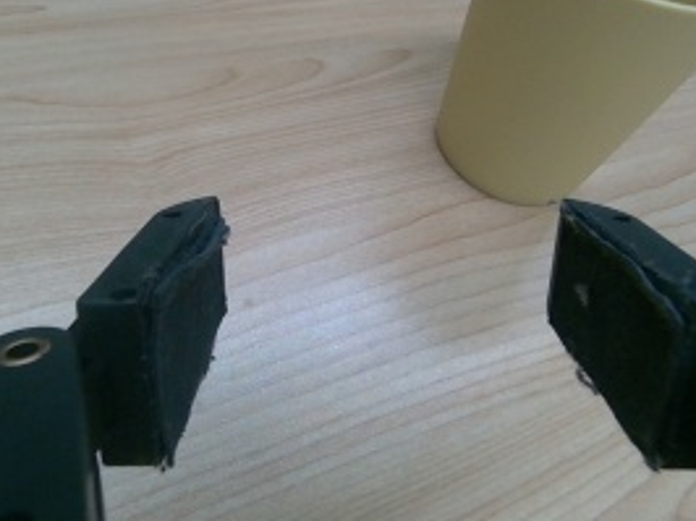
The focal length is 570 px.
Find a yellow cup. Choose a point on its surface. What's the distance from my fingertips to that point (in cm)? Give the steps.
Where the fingertips would meet: at (386, 239), depth: about 11.2 cm
Yellow cup: at (579, 48), depth: about 17.3 cm
Ahead = object depth - fingertip depth = 17.3 - 11.2 = 6.1 cm
Right of the fingertips: about 6.5 cm
Down from the fingertips: about -5.5 cm
Straight-line distance = sqrt(ahead^2 + right^2 + down^2) = sqrt(6.1^2 + 6.5^2 + (-5.5)^2) = 10.5 cm
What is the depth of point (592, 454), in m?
0.18
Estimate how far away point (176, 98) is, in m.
0.24
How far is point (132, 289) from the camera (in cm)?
7.0
